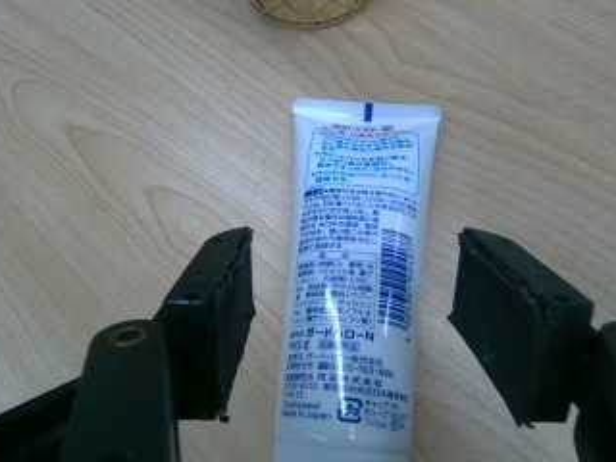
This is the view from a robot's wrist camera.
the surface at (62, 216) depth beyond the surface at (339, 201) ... 4 cm
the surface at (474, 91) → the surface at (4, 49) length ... 24 cm
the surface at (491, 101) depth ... 18 cm
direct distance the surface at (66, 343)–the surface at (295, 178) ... 11 cm
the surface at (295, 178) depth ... 16 cm
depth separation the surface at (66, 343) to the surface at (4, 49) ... 6 cm
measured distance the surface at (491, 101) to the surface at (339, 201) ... 9 cm
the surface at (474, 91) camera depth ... 18 cm
